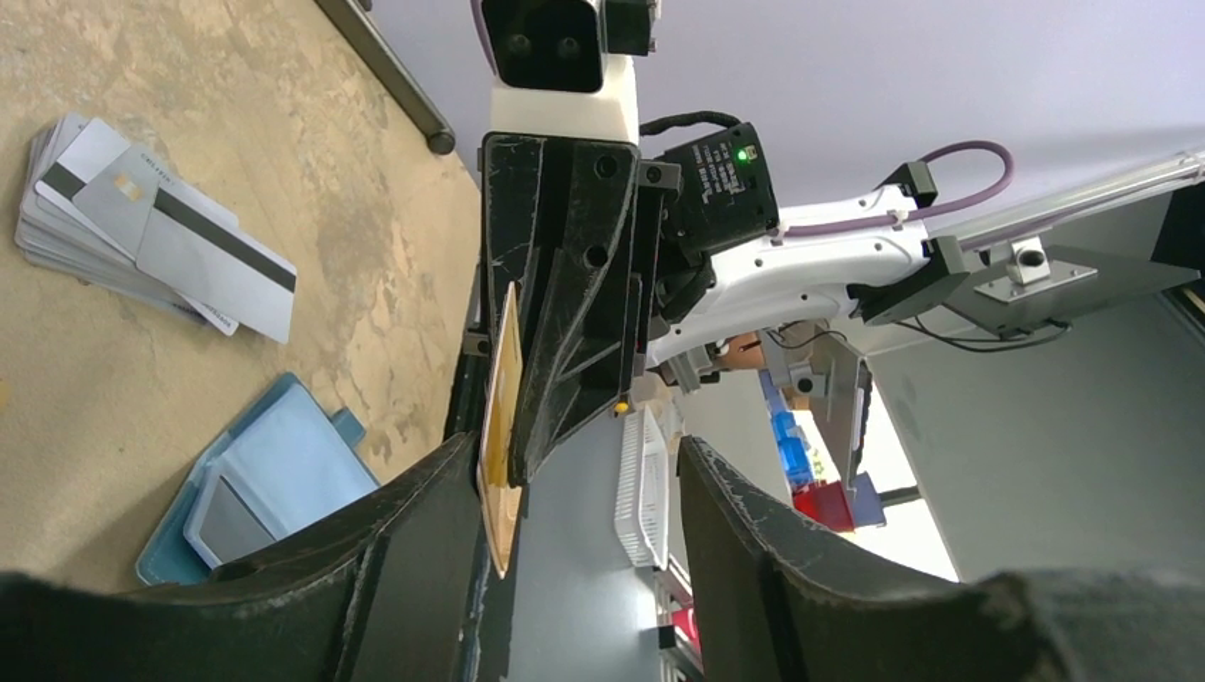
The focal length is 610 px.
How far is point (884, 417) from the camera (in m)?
2.931
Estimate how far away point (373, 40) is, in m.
0.534
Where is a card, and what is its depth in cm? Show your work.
Location: (198, 256)
Edges: (146, 226), (293, 297)
Span in pixels = √((293 − 146)² + (297 − 226)²) = 163 px
Actual span ≈ 8.1 cm
Depth = focal length × actual span ÷ span in pixels = 610 × 8.1 ÷ 163 = 30.3 cm
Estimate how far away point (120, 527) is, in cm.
24.7
